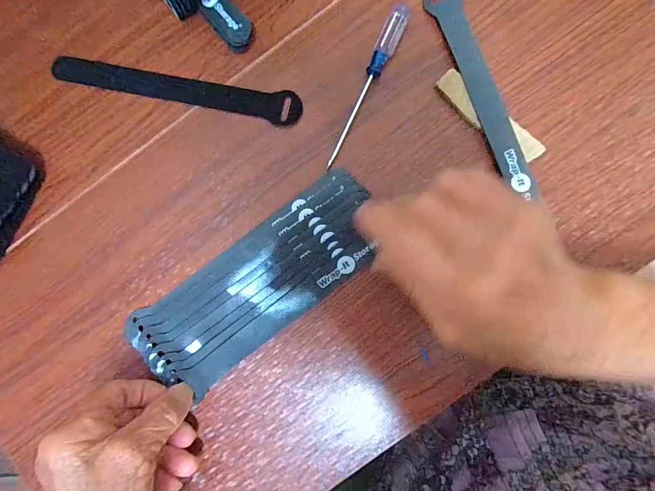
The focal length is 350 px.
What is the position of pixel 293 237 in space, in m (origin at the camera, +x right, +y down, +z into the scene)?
(-0.025, -0.006, 0.251)

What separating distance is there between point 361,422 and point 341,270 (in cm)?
10.8

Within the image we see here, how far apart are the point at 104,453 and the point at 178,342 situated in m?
0.078

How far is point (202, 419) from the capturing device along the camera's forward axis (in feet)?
0.828

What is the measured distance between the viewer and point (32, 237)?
0.879ft

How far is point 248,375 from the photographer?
25.2 centimetres

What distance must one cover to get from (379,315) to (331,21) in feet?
0.732

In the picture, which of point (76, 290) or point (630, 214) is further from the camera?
point (76, 290)

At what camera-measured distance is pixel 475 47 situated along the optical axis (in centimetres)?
24.6

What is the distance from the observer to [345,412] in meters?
0.246

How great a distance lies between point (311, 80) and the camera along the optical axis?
0.847 ft

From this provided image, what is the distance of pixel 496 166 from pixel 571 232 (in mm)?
70

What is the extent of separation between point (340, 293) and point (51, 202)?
235 mm

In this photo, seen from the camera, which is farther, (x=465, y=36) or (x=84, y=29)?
(x=84, y=29)

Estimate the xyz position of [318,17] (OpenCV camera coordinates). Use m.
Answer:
(-0.007, -0.173, 0.263)

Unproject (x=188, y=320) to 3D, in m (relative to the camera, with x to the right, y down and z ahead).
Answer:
(-0.102, 0.055, 0.253)

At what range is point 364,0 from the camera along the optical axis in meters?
0.259

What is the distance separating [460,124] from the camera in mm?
251

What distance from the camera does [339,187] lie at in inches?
9.85

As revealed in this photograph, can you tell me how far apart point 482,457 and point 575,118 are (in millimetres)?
259
